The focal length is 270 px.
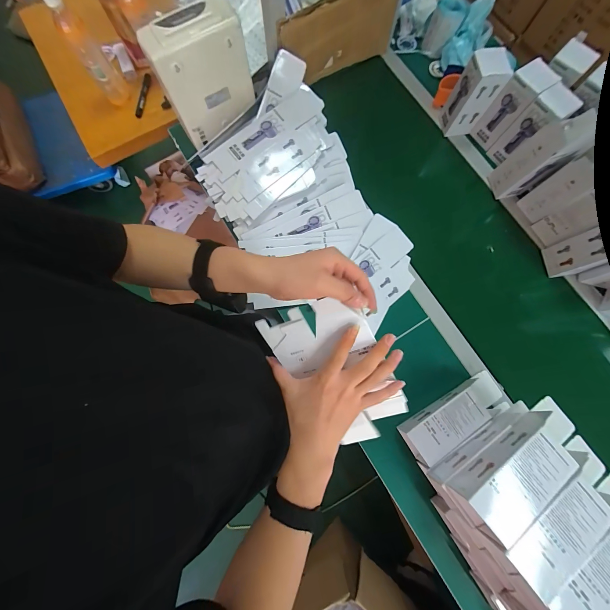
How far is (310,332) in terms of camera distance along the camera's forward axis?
350 mm

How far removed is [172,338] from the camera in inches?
11.99

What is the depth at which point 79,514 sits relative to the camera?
0.773ft

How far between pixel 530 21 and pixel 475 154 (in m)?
0.81

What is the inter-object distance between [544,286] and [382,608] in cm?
109.5

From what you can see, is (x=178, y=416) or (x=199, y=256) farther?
(x=199, y=256)

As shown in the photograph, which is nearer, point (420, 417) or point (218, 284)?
point (218, 284)

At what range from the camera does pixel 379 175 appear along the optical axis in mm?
942

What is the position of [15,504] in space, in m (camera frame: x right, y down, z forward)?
(-0.243, 0.167, 0.223)

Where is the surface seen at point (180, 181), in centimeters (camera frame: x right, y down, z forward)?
(-65.1, -64.6, 139.0)

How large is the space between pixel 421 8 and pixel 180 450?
118.9 centimetres

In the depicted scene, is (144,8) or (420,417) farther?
(144,8)

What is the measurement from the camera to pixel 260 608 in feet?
0.93

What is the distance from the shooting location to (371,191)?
98.5 cm

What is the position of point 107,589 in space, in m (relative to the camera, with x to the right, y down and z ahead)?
(-0.157, 0.226, 0.211)

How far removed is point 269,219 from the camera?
0.62m

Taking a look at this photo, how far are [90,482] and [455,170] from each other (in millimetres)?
1061

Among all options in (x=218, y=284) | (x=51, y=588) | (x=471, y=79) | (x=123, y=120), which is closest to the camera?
(x=51, y=588)

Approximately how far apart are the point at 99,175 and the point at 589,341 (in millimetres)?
2106

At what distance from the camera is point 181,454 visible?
0.29m

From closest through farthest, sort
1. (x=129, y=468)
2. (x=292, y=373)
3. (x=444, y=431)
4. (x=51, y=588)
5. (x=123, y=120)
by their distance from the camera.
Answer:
(x=51, y=588) → (x=129, y=468) → (x=292, y=373) → (x=444, y=431) → (x=123, y=120)

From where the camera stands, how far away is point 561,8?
94.9cm

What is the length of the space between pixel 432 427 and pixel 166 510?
1.543ft
